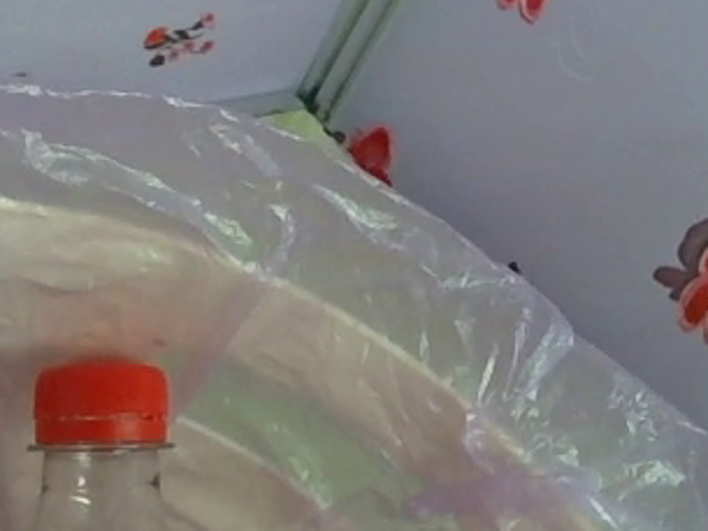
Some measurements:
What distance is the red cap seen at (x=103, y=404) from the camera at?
19.6 cm.

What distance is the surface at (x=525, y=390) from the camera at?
19.3 cm.

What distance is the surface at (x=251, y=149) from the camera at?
19.0 cm.

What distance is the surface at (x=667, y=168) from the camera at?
66.4 cm.

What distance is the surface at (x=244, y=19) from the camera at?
70.3 cm.

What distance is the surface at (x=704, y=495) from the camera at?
18.7 cm.

